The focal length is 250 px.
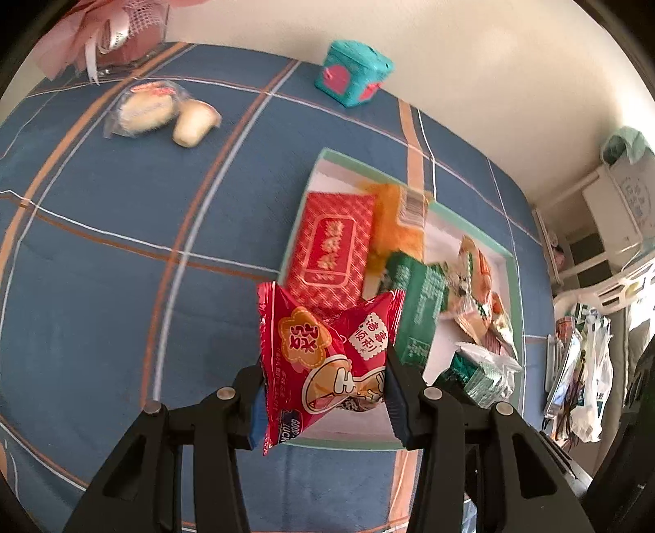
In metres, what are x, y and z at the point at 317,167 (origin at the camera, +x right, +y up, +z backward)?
(-0.007, 0.101, -0.210)

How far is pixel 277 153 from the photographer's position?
0.733 ft

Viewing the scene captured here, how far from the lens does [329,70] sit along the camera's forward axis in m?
0.26

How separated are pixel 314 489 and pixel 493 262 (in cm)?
34.9

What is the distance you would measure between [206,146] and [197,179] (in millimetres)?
43

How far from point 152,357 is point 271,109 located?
0.915ft

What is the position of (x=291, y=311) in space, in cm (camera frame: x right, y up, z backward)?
(-1.3, -1.2, -9.4)

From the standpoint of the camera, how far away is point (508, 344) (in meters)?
0.21

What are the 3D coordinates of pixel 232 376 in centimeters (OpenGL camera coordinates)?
(-6.4, -6.6, -15.6)

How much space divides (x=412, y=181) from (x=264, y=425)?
0.30 metres

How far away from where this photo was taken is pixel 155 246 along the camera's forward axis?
0.16m

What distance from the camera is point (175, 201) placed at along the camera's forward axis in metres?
0.17

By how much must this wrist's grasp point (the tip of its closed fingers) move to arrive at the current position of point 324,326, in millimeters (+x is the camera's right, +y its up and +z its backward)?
(-1, 18, 36)

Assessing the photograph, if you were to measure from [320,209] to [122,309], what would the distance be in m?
0.18

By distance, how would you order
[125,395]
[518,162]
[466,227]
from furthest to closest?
[518,162] → [466,227] → [125,395]

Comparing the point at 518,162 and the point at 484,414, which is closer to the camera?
the point at 484,414

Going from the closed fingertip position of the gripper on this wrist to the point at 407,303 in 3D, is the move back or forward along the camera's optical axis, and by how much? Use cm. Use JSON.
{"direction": "forward", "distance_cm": 2.4}

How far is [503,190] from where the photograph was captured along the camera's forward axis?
41.6cm

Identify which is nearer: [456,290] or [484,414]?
[484,414]

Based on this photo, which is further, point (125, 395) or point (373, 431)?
point (373, 431)

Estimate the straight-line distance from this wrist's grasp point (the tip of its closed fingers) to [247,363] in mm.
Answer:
67

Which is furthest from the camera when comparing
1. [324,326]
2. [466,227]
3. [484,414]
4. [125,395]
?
[466,227]

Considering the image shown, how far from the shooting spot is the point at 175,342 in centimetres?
14.7

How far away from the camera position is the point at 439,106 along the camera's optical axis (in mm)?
366

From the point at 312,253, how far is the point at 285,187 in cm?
7.6

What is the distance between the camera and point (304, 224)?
0.20m

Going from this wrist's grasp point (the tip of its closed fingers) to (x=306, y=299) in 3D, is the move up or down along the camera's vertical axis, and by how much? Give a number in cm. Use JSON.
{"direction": "up", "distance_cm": 2.2}
